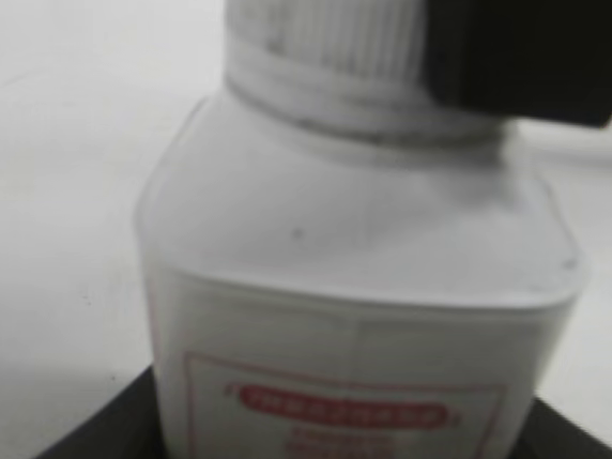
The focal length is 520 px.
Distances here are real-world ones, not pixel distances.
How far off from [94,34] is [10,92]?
0.379 feet

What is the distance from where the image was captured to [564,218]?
0.27m

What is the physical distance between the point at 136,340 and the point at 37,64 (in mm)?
248

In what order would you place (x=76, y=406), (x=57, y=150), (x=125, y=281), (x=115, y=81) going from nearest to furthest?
(x=76, y=406) → (x=125, y=281) → (x=57, y=150) → (x=115, y=81)

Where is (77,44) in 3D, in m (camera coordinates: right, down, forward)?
(-0.163, -0.132, 0.375)

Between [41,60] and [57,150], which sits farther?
[41,60]

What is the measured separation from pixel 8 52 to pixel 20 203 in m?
0.18

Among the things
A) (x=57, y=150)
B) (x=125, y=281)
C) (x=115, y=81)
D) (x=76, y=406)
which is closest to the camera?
(x=76, y=406)

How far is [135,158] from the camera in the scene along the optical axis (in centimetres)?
26.1

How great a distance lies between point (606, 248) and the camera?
25.0cm

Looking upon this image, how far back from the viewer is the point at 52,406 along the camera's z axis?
150 mm

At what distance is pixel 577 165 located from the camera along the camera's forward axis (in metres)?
0.32

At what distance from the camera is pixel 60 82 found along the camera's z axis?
32.0cm

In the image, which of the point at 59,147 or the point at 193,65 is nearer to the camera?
the point at 59,147

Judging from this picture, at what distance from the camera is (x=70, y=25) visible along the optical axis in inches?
15.95

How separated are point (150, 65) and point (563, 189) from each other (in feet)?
0.90

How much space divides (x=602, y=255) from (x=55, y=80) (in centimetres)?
31.6

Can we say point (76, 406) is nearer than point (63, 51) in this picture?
Yes

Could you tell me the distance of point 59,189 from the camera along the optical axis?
9.15 inches

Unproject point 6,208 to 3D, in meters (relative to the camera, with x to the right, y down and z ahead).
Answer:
(-0.123, -0.009, 0.218)

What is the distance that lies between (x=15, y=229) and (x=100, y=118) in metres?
0.10

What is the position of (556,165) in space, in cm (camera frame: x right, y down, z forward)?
(15.0, -3.9, 31.6)

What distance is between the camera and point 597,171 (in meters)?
0.32
